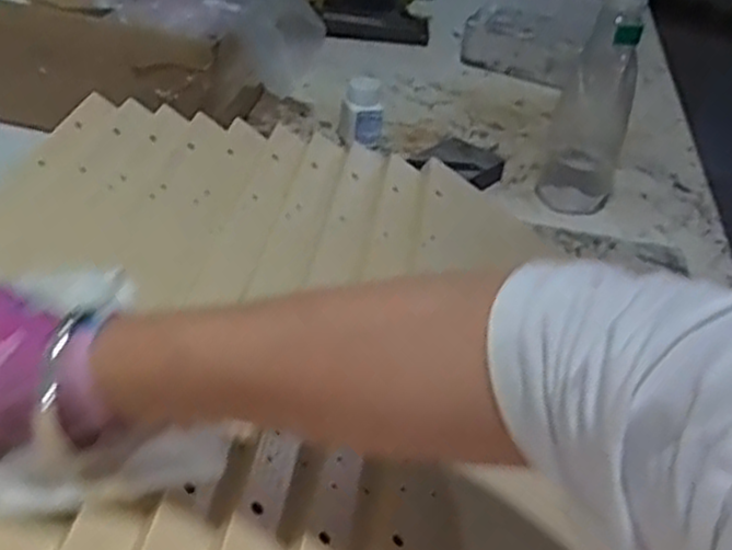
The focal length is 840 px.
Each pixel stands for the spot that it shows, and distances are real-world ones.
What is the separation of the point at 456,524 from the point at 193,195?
0.303 meters

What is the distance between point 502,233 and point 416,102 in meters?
0.515

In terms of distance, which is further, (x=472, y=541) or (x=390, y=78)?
(x=390, y=78)

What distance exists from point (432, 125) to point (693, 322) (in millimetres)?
815

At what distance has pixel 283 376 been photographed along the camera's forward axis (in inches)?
13.40

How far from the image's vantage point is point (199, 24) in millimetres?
875

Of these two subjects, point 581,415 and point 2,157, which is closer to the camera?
point 581,415

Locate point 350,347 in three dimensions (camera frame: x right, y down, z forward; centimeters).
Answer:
(-0.6, 2.9, 34.1)

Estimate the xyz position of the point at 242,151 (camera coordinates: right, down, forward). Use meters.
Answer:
(-0.095, -0.095, 0.650)

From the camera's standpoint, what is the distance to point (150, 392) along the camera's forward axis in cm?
33.9

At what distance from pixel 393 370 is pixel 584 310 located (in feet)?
0.268

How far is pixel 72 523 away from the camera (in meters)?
0.355

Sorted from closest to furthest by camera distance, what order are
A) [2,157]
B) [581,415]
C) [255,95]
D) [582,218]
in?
1. [581,415]
2. [2,157]
3. [582,218]
4. [255,95]

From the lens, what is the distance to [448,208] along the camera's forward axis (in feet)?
2.054

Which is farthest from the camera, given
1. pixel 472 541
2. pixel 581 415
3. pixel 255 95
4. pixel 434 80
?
pixel 434 80

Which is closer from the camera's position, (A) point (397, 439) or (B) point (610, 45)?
(A) point (397, 439)

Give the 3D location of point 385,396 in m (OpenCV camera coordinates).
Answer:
(0.008, 0.049, 0.341)

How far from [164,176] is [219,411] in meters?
0.299

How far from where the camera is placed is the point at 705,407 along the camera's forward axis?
242 mm

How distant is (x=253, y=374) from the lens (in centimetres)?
34.0

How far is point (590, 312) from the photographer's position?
0.981 ft

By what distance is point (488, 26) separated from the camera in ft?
3.822

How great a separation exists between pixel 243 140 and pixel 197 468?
1.119 feet
